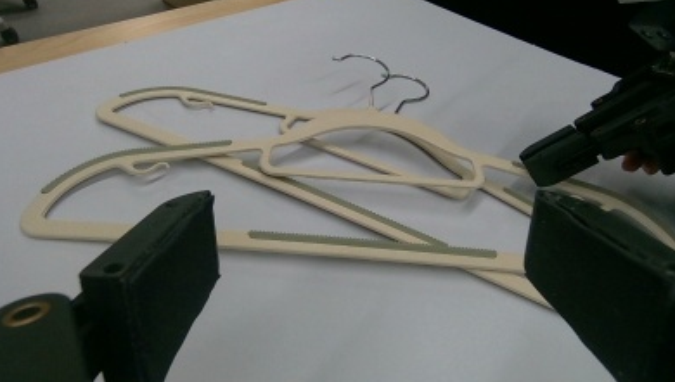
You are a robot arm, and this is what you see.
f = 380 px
Input: What's the depth to the spot at <139, 54>, in cm? Round it.
Output: 36 centimetres
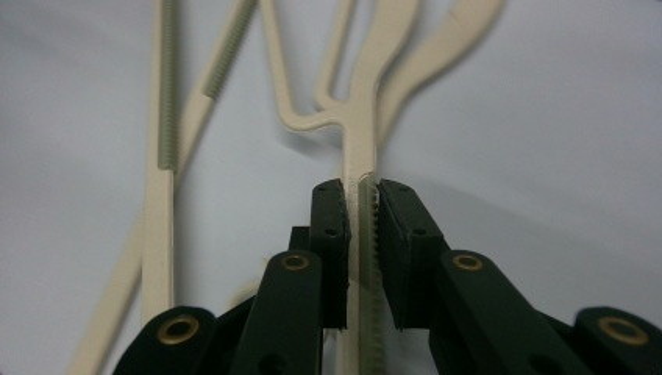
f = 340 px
Input: What's the depth to the spot at <88, 78>, in cm? Round it.
Output: 18 centimetres
